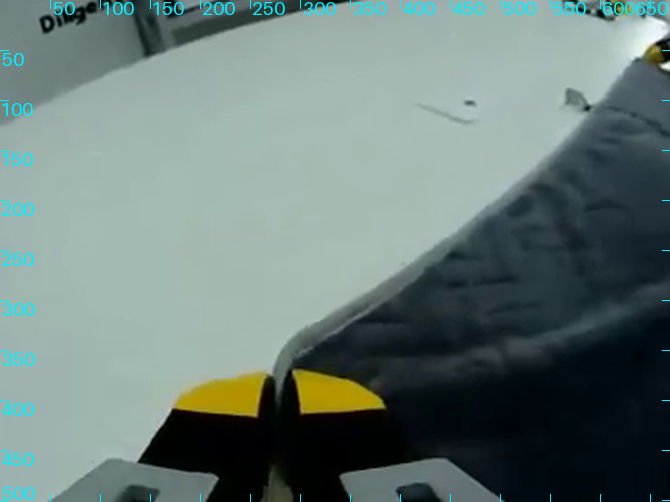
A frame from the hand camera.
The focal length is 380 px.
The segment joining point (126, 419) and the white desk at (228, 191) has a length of 14.7 cm.
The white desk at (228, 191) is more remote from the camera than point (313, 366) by 9.6 cm.
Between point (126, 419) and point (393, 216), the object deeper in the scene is point (393, 216).
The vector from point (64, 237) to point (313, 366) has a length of 18.9 cm.
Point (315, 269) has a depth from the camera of 17.1 cm.
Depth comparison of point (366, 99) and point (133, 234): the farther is point (366, 99).
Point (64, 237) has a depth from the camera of 19.9 cm.
